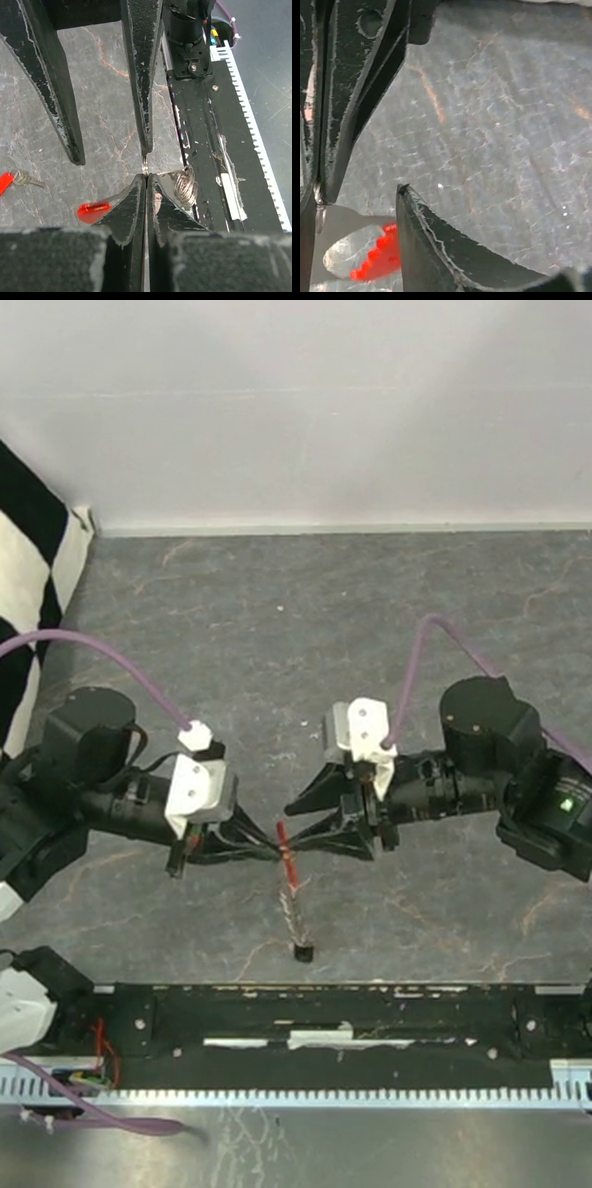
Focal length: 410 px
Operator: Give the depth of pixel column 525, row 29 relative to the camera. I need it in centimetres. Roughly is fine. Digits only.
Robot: 58
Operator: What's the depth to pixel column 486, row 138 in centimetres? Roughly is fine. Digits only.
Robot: 49
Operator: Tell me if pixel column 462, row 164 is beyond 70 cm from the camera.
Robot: Nope.
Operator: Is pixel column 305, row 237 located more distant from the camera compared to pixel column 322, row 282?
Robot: Nope.
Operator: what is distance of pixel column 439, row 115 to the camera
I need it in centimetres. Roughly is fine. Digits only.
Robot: 49
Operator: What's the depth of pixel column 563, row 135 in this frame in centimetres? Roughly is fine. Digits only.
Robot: 51
